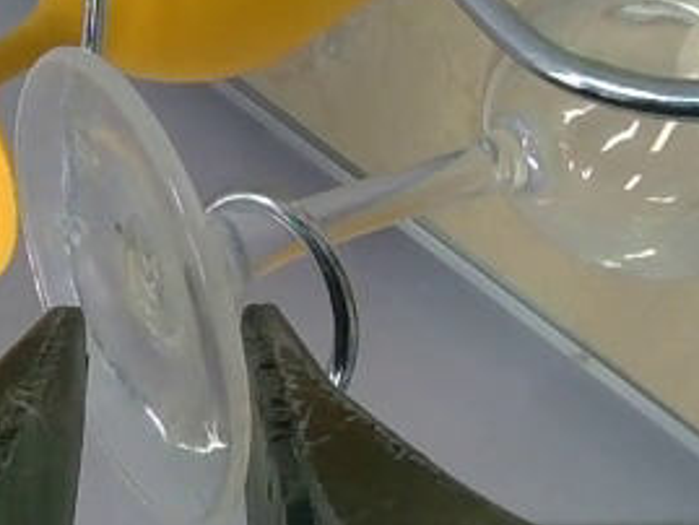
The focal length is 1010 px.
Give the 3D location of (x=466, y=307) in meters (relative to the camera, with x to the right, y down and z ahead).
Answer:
(0.066, 0.025, 0.603)

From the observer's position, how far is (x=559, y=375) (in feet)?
1.925

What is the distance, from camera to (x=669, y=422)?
21.59 inches

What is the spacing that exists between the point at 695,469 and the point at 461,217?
17.9cm

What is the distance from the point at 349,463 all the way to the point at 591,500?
0.472m

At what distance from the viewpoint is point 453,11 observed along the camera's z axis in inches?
19.70

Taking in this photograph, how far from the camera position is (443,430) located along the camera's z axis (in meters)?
0.540

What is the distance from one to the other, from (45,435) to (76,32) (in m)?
0.144

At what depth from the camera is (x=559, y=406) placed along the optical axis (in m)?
0.573

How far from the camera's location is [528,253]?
542mm

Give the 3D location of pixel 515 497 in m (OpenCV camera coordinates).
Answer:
(0.080, 0.114, 0.523)

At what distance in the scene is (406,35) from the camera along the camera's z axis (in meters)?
0.524

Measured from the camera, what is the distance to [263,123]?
641mm

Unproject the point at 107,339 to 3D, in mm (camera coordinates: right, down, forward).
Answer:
(-40, 13, 164)

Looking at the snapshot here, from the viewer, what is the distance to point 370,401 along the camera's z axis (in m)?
0.540

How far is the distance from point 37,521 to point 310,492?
3.3 cm

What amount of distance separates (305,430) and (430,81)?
44.6 cm
